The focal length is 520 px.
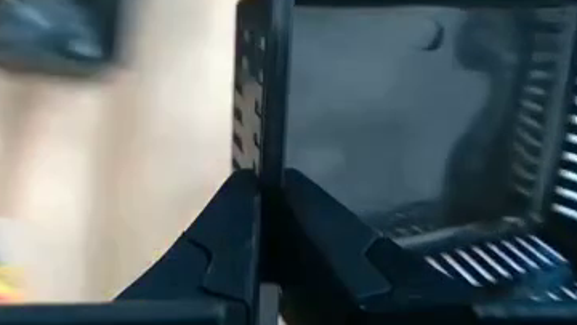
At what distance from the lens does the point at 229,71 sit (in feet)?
1.423

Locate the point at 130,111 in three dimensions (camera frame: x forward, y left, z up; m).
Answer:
(0.389, 0.121, 0.039)

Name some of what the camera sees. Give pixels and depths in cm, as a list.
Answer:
- black basket [470, 130]: 20.8 cm

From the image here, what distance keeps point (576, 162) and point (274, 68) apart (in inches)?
6.92

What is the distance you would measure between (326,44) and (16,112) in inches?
10.93

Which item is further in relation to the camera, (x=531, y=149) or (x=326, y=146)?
(x=531, y=149)

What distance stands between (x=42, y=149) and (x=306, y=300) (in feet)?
1.066

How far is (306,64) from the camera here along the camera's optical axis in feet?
0.555

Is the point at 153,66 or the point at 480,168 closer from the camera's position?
the point at 480,168

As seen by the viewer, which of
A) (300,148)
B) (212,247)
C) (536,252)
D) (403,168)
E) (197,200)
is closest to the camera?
(212,247)

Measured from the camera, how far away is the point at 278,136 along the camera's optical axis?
96 mm

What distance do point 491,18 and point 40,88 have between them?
1.014 feet

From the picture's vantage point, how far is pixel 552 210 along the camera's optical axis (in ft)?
0.756

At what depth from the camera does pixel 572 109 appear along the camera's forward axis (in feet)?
0.727

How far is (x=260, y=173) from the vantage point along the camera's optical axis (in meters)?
0.099

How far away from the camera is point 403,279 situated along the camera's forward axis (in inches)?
2.62

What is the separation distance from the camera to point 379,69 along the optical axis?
7.18 inches

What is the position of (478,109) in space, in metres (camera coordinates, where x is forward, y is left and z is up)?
(0.207, -0.071, 0.021)
